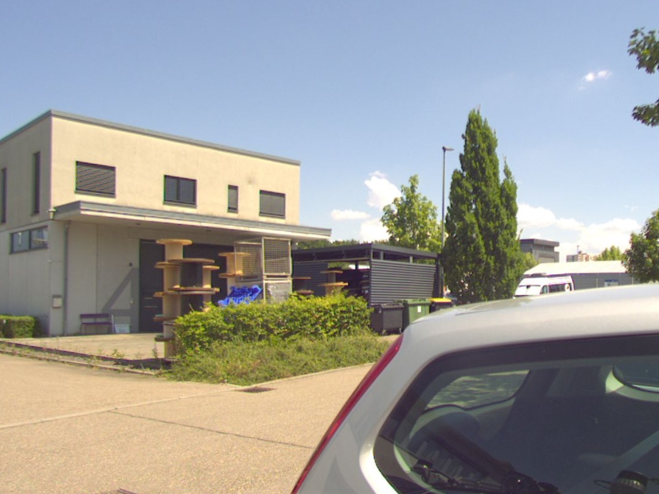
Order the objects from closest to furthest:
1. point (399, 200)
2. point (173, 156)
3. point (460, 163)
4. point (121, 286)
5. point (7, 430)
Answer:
point (7, 430)
point (460, 163)
point (121, 286)
point (173, 156)
point (399, 200)

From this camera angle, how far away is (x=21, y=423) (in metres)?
8.37

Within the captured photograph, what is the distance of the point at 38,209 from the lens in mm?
29342

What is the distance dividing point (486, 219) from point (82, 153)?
17425mm

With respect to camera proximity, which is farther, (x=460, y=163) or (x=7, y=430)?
(x=460, y=163)

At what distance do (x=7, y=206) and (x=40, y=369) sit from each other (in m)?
18.7

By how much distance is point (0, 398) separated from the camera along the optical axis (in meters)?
10.7

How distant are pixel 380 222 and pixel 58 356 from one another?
20.1 m

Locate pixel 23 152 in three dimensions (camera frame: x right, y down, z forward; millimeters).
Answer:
(-13755, -4094, 31169)

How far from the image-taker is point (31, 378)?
46.3ft

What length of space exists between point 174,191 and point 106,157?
3321 millimetres

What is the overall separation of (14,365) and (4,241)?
56.9ft

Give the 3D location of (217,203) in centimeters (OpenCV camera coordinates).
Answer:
(-543, -207, 3252)

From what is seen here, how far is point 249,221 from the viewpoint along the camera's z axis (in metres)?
30.5

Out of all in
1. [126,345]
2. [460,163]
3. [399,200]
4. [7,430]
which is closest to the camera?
[7,430]

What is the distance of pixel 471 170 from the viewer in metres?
27.0

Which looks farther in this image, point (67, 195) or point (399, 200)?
point (399, 200)

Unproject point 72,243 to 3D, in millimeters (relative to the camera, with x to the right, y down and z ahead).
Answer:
(-10669, -106, 28307)

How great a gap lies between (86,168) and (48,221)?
268cm

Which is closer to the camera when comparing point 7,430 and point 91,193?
point 7,430

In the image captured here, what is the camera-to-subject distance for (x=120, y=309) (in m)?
29.3

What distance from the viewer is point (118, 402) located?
381 inches

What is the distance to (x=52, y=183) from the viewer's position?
91.7 ft
